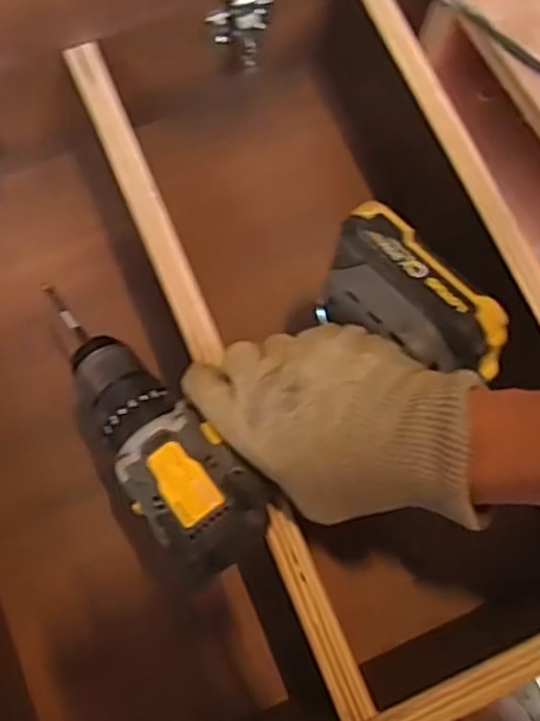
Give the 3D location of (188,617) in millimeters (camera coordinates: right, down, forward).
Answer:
(-60, 189, 537)

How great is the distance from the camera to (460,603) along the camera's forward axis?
510 millimetres

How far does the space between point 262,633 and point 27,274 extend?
0.33m

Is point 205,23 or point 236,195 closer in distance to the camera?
point 205,23

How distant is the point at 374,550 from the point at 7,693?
0.28m

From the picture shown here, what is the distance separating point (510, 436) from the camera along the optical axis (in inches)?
12.65

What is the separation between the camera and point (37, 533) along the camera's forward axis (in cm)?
53.6

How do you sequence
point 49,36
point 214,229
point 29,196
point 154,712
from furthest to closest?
point 214,229
point 29,196
point 154,712
point 49,36

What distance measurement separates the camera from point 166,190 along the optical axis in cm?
66.0

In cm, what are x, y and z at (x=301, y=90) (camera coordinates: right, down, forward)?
(2.8, -23.7, 62.9)

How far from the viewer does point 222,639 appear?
53.5cm

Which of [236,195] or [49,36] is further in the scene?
[236,195]

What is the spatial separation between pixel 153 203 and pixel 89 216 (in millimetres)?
153

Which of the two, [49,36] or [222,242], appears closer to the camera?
[49,36]

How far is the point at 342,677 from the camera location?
408mm

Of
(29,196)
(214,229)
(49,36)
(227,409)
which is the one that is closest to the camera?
(227,409)

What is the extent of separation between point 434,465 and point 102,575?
304 millimetres

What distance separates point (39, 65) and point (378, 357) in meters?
0.33

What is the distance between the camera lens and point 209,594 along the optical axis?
53.9 centimetres

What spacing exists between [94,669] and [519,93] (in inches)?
20.75

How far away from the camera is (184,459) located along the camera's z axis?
0.39 m

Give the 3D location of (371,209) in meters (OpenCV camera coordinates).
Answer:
(0.060, -0.090, 0.427)

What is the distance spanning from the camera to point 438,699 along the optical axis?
530mm
